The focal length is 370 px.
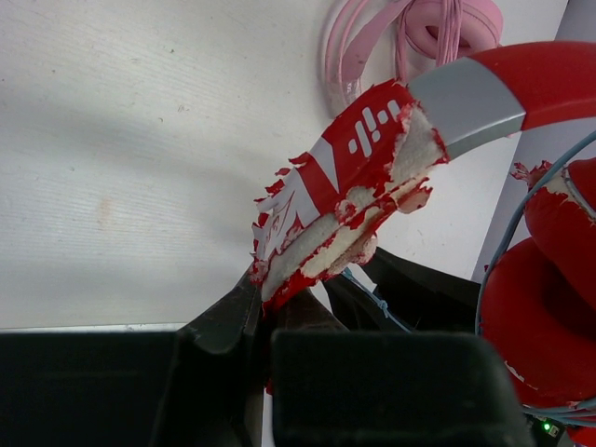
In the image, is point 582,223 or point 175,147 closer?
point 582,223

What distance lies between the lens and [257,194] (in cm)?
38.4

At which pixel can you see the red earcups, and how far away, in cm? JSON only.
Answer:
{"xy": [535, 308], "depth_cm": 13.9}

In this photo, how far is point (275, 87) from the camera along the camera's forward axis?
0.361 meters

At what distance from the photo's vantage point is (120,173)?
11.82 inches

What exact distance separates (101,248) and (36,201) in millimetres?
60

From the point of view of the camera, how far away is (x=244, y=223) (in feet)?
1.261

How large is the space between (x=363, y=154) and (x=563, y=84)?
3.8 cm

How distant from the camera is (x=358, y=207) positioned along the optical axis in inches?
2.88

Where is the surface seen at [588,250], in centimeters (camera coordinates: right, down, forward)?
(9.2, 0.7, 11.2)

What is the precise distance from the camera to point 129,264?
12.82 inches

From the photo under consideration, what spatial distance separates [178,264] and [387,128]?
316 millimetres

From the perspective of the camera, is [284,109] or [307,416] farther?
[284,109]

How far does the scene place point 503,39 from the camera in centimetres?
57.3

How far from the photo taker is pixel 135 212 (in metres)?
0.316

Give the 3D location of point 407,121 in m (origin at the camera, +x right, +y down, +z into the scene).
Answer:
(0.022, -0.020, 0.068)

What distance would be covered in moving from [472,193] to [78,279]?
2.031ft

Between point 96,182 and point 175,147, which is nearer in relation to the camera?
point 96,182

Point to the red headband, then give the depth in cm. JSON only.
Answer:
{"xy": [335, 199], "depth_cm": 7.5}
